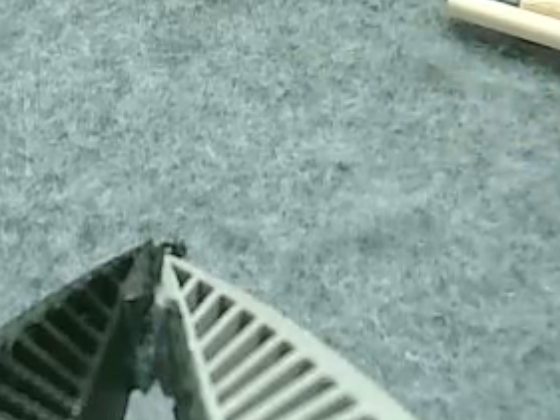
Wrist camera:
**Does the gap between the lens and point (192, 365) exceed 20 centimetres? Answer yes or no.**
no

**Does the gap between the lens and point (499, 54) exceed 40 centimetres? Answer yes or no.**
no

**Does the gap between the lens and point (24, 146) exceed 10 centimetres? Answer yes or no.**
yes

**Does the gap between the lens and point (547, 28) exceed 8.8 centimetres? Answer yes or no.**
yes

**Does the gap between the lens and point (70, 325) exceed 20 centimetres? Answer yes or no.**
no

